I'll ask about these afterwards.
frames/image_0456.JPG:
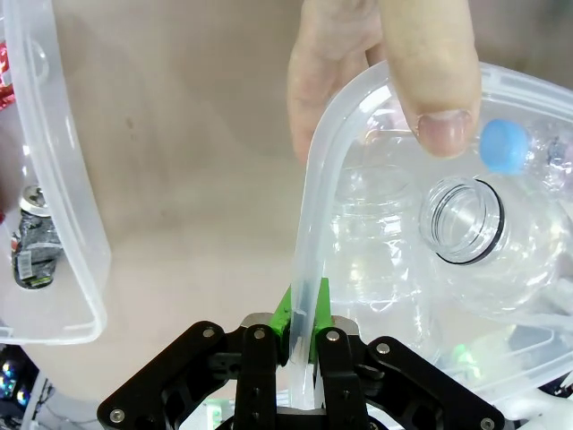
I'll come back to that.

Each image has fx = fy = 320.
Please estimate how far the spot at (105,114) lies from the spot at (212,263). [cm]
18.6 cm
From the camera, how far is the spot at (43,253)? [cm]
27.2 cm
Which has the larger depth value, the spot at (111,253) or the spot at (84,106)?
the spot at (111,253)
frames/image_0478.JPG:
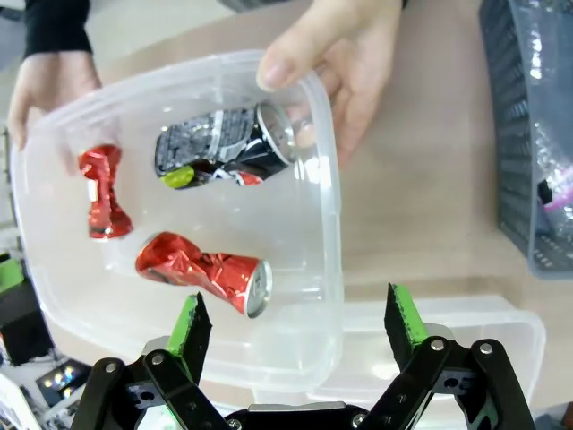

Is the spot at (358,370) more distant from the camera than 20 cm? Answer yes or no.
yes
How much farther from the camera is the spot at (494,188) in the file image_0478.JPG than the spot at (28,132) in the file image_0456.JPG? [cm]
16.7 cm
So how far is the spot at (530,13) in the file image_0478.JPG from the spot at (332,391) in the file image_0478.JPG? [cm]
57.5 cm
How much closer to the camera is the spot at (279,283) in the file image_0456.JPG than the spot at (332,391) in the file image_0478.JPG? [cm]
6.5 cm
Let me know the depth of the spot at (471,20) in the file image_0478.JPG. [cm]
28.4 cm
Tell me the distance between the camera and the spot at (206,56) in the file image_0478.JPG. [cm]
38.9 cm
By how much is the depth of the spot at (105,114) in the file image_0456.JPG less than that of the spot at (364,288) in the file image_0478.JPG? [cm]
13.7 cm
